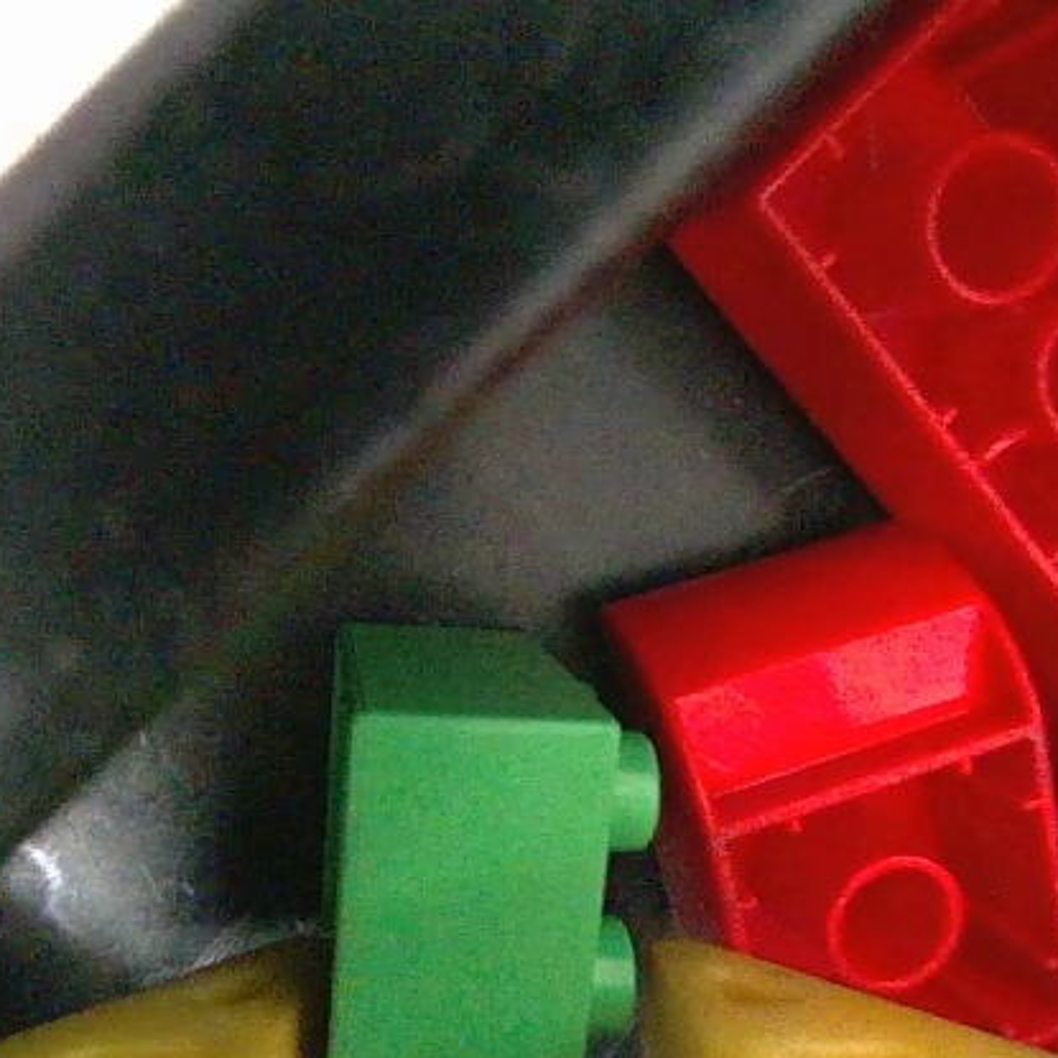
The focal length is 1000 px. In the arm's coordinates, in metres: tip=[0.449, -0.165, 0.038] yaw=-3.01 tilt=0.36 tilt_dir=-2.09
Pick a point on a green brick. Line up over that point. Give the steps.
Green brick: at (447, 819)
Spot straight below the gripper: (493, 993)
Error right in the picture ≈ -0.008 m
Error up in the picture ≈ 0.025 m
Picture right, in the arm's axes = (cos(yaw), sin(yaw)) = (cos(-3.01), sin(-3.01)) = (-0.991, -0.131)
Picture up, in the arm's axes = (-sin(yaw), cos(yaw)) = (0.131, -0.991)
Move = error right × picture right + error up × picture up = -0.008 × (-0.991, -0.131) + 0.025 × (0.131, -0.991) = (0.011, -0.024) m
New position = tip + move = (0.449, -0.165) + (0.011, -0.024) = (0.460, -0.189) m
Distance to move = √(0.011² + (-0.024)²) = 0.026 m
Lined up before the move (within 0.02 m)? 0.026 ≥ 0.02, so no
